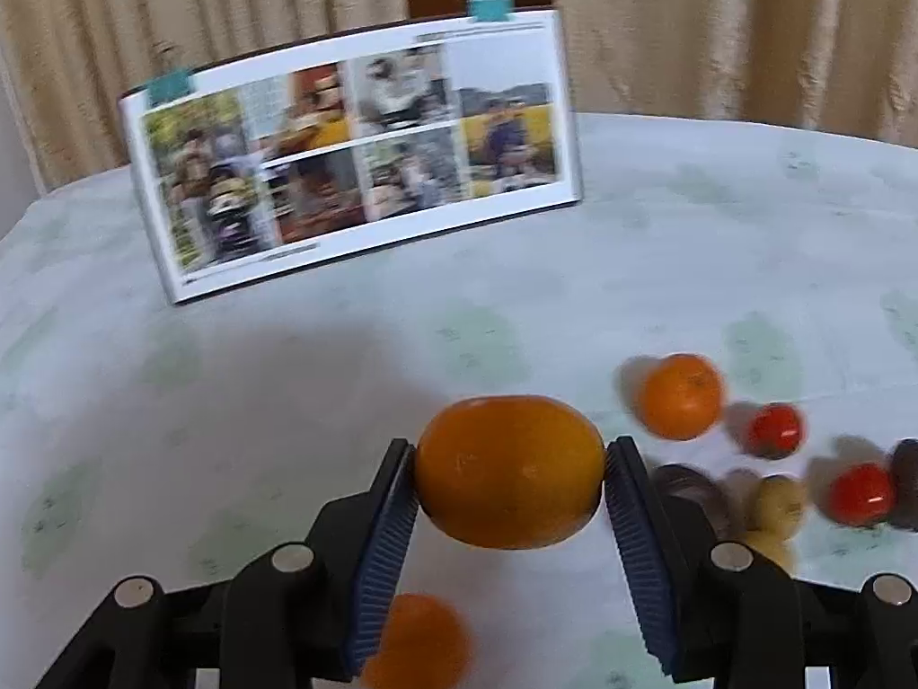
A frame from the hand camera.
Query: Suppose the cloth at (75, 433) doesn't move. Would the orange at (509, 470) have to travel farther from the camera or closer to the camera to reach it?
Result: farther
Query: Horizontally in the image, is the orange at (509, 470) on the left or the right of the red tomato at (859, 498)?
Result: left
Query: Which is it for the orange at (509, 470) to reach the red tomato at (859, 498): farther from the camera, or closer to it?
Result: farther
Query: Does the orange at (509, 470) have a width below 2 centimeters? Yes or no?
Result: no
